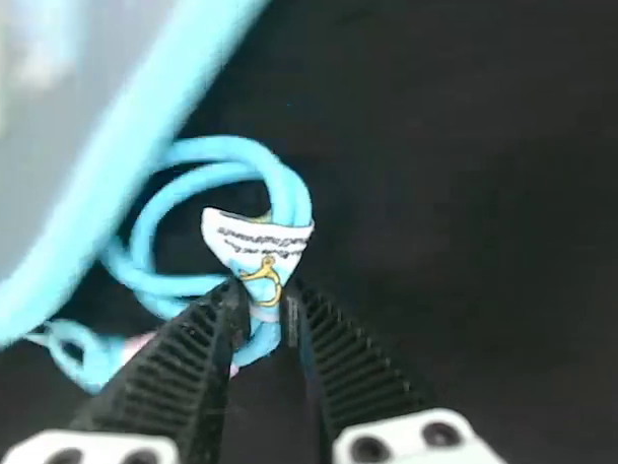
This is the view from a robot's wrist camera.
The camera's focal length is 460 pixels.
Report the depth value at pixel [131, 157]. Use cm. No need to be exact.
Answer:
I'd estimate 13 centimeters.
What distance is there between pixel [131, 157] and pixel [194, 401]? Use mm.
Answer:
Close to 77 millimeters.
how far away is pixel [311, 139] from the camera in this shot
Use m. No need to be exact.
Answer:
Approximately 0.15 meters.
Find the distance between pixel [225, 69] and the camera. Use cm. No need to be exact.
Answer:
The depth is 14 centimeters.
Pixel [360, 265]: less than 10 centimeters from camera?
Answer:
No
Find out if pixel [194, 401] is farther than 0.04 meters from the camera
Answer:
Yes
